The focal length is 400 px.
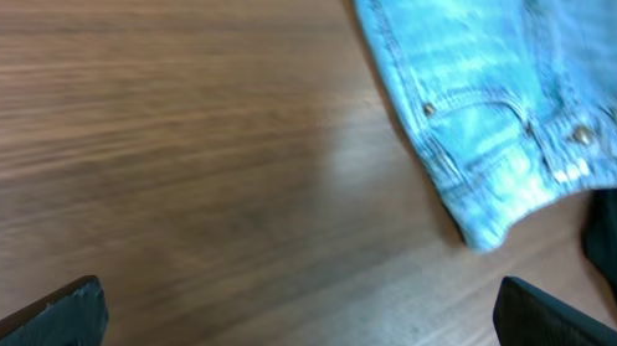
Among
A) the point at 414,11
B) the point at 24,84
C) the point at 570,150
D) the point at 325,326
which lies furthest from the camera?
the point at 570,150

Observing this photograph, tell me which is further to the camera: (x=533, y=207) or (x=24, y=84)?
(x=533, y=207)

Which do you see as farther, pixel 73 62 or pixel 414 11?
pixel 414 11

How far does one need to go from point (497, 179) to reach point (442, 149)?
47 millimetres

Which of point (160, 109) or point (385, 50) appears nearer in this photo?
point (160, 109)

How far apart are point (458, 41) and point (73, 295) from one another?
282mm

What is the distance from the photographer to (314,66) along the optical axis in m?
0.217

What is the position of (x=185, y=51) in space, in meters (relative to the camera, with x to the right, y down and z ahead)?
(-0.055, -0.055, 0.177)

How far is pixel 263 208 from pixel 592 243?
31.1 cm

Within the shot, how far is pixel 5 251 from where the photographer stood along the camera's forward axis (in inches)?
5.18

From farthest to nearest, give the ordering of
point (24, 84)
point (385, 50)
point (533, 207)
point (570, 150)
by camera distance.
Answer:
point (570, 150) > point (533, 207) > point (385, 50) > point (24, 84)

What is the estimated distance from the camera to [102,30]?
6.27 inches

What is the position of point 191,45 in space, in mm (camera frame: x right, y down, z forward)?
(-53, -58, 179)

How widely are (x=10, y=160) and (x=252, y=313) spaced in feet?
0.356

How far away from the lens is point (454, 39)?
0.284 meters

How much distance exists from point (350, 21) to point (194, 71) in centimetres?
10.7

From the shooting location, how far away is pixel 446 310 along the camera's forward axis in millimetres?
240

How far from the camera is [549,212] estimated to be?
323mm

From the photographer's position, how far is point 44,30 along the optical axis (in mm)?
148

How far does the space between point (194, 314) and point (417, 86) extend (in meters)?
0.184

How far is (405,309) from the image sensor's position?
222mm

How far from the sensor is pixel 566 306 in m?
0.077

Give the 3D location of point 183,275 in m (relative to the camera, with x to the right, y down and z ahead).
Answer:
(-0.050, 0.041, 0.161)
